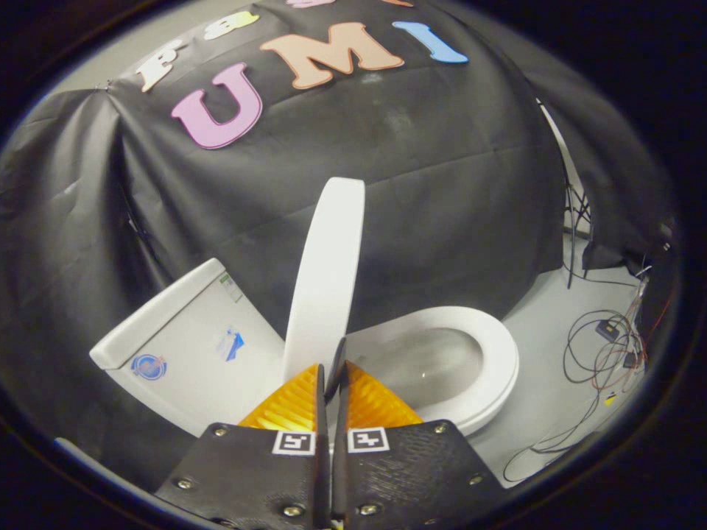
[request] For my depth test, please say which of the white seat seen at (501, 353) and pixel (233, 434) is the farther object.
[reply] The white seat seen at (501, 353).
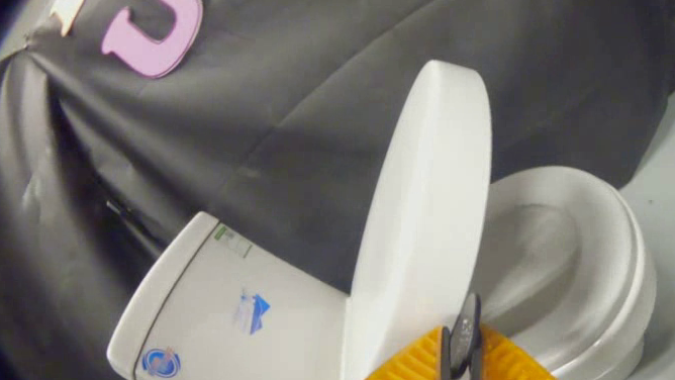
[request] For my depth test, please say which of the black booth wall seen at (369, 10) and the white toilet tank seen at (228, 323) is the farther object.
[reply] The black booth wall.
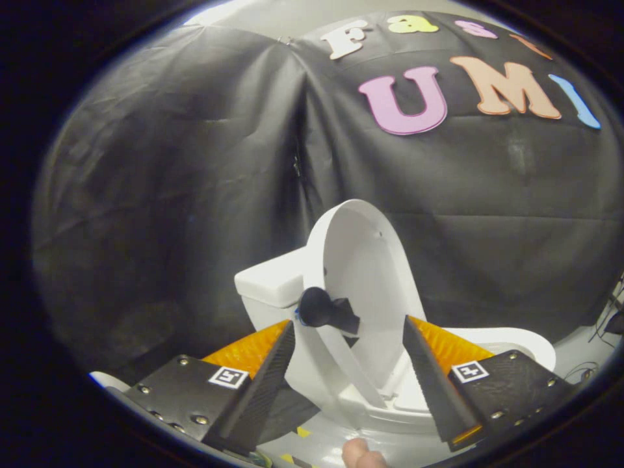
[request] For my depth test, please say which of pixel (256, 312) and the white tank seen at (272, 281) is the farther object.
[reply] Pixel (256, 312).
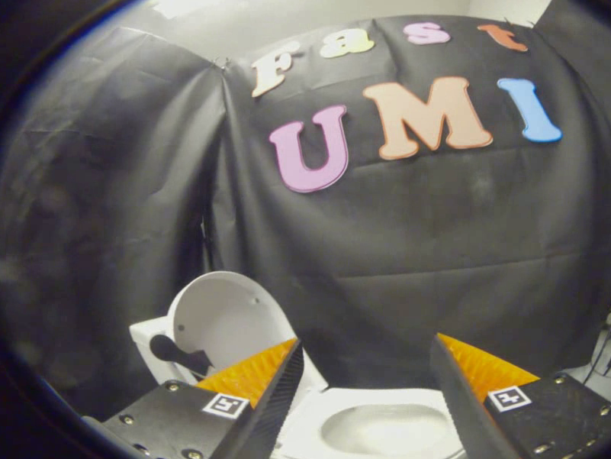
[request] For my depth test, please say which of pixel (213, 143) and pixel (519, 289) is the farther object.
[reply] Pixel (213, 143).
